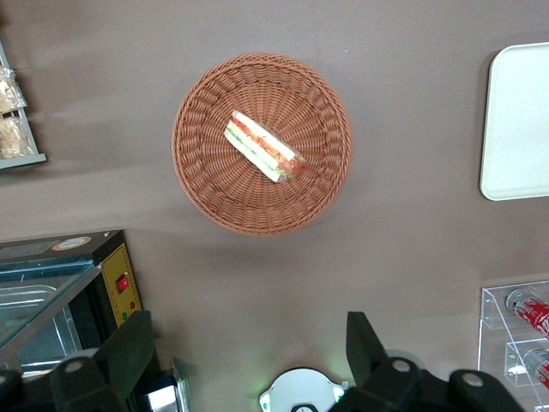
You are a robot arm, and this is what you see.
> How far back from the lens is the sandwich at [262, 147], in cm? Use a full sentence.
The sandwich at [262, 147] appears at a camera distance of 50.1 cm.
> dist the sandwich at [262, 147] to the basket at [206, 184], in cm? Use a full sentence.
The estimated distance from the basket at [206, 184] to the sandwich at [262, 147] is 14.5 cm.
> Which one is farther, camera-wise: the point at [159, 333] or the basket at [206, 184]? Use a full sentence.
Between the point at [159, 333] and the basket at [206, 184], the greater distance from the camera belongs to the point at [159, 333].
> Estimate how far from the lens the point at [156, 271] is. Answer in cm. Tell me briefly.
The point at [156, 271] sits 65.9 cm from the camera.
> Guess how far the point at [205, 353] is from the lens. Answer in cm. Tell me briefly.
The point at [205, 353] is at a depth of 71.5 cm.
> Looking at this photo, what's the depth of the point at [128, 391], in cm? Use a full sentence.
Relative to the camera, the point at [128, 391] sits at a depth of 12.3 cm.
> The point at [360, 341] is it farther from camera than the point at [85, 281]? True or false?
False
